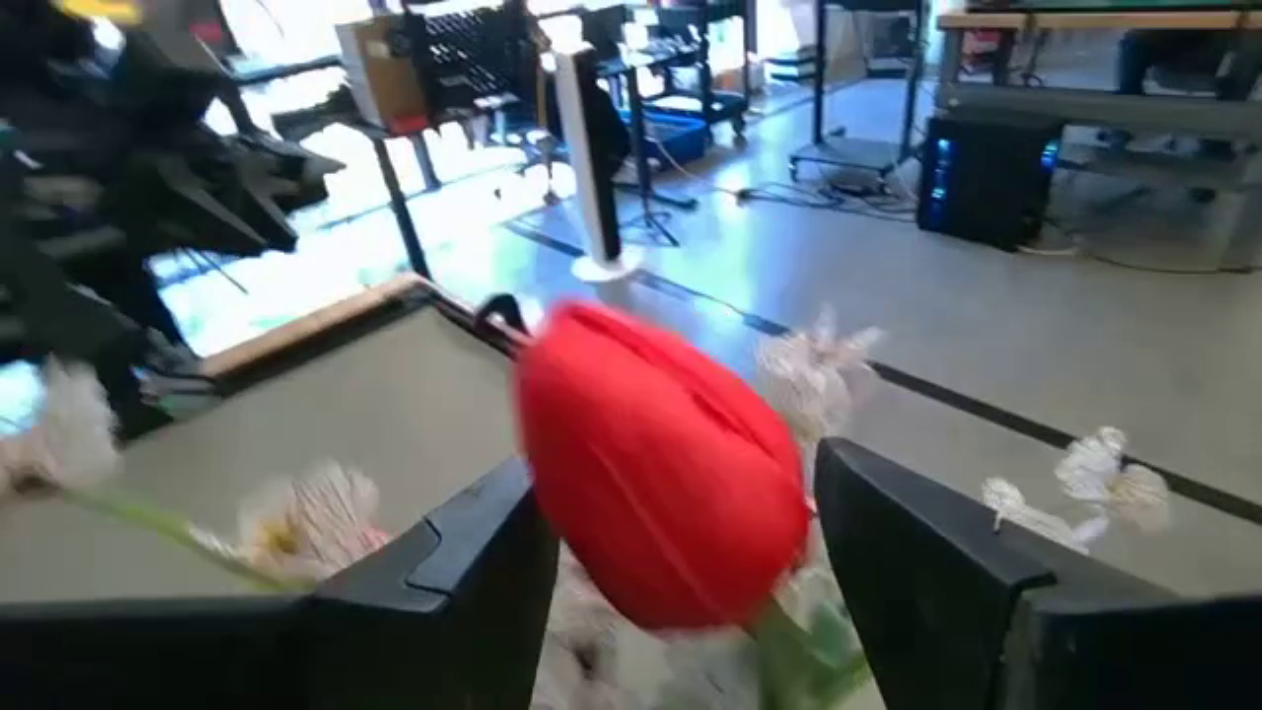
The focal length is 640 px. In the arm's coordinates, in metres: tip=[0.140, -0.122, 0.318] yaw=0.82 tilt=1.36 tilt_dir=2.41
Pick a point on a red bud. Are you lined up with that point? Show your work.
Red bud: at (661, 492)
Where the gripper would land if lowered vertically: (704, 463)
Offset right in the image ≈ -0.006 m
Offset up in the image ≈ -0.020 m
Image right, in the arm's axes = (cos(yaw), sin(yaw)) = (cos(0.82), sin(0.82)) = (0.682, 0.731)
Image up, in the arm's axes = (-sin(yaw), cos(yaw)) = (-0.731, 0.682)
Move = offset right * image right + offset up * image up = -0.006 * (0.682, 0.731) + (-0.020) * (-0.731, 0.682) = (0.011, -0.018) m
Goal = tip + move = (0.140, -0.122) + (0.011, -0.018) = (0.151, -0.140) m
Length of the move = sqrt(0.011^2 + (-0.018)^2) = 0.021 m
Lined up (within 0.02 m)? 0.021 >= 0.02, so no
